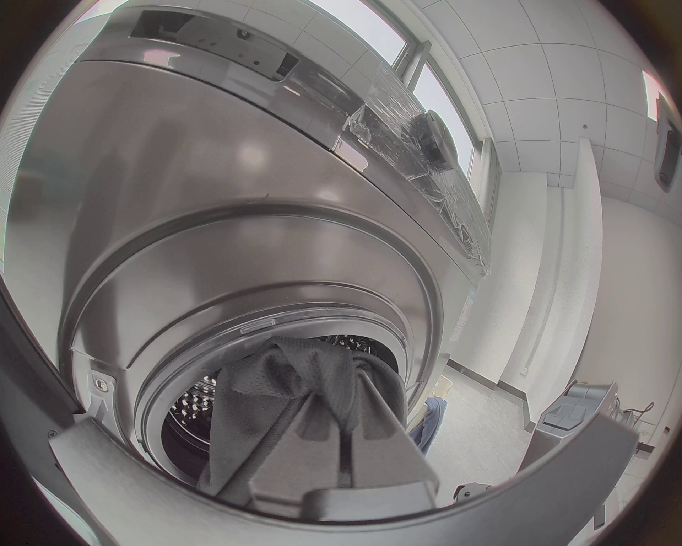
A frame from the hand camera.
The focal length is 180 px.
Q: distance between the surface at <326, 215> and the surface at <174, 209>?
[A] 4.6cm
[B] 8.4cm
[B]
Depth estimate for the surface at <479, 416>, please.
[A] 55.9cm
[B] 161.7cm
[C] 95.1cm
[C]
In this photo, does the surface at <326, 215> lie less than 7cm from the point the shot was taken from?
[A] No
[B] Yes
[A]
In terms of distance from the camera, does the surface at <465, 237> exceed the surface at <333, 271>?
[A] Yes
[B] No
[A]
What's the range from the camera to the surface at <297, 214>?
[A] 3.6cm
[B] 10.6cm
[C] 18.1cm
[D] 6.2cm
[B]
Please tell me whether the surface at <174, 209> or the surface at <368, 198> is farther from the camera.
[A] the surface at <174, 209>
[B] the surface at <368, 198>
[B]
